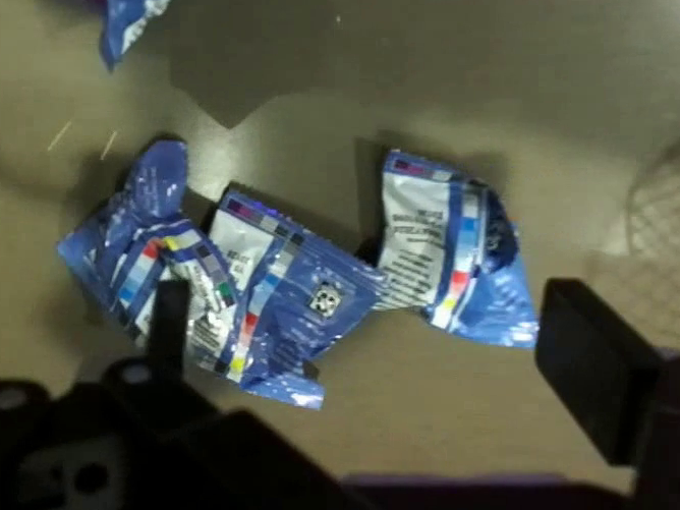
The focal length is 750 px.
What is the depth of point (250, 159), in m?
0.280
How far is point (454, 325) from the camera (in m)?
0.289
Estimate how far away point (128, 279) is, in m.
0.273
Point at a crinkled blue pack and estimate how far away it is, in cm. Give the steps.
Position in the image: (448, 260)
Edge pixels: (383, 244), (518, 252)
Size in pixels = √((518 - 383)² + (252 - 244)²) = 135 px
Real size ≈ 4.8 cm
Depth = focal length · real size / size in pixels = 750 · 4.8 / 135 = 26.7 cm
